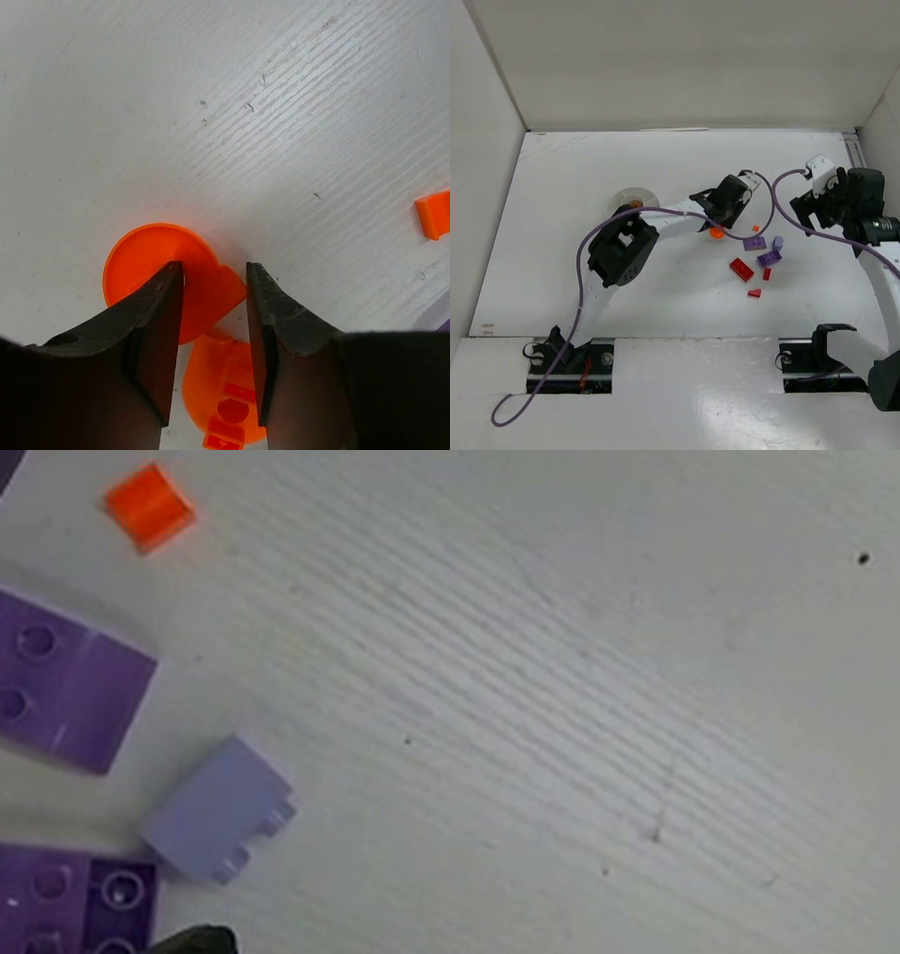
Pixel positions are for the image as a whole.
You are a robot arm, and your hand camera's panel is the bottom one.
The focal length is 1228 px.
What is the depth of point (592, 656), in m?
0.343
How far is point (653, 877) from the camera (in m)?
0.348
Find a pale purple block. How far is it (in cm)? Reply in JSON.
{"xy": [221, 810], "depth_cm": 28.4}
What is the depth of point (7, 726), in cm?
28.1
